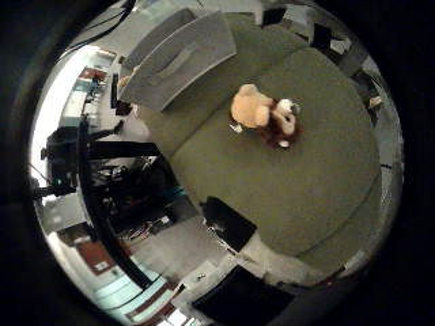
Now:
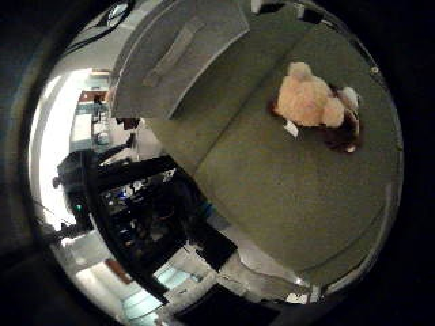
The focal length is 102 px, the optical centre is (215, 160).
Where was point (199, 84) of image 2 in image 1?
[188, 90]
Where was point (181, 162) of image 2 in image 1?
[162, 149]
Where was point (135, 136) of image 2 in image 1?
[123, 124]
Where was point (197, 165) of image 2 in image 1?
[174, 152]
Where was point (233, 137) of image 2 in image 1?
[203, 133]
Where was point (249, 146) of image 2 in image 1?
[213, 140]
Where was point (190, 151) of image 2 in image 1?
[171, 140]
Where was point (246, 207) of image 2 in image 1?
[207, 189]
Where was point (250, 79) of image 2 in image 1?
[224, 93]
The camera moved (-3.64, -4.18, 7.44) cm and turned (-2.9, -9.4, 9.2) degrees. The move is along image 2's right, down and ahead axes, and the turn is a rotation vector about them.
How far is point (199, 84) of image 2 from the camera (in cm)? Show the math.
In image 1: (188, 90)
Lens distortion: too large to triangulate
Depth by eye ≈ 21.2 cm
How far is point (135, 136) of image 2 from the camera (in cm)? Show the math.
In image 1: (123, 124)
Lens distortion: too large to triangulate
Depth by eye ≈ 145.6 cm
